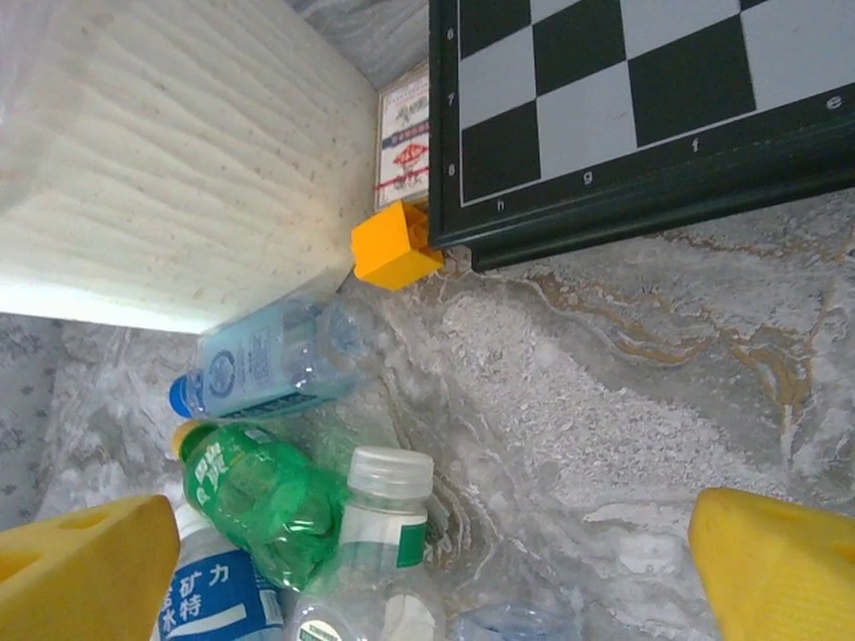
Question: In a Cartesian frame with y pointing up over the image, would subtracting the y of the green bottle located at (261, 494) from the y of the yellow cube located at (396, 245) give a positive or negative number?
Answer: Positive.

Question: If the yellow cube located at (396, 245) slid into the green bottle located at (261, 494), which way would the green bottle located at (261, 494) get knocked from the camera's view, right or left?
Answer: Left.

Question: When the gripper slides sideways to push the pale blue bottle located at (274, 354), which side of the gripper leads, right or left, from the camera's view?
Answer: Left.

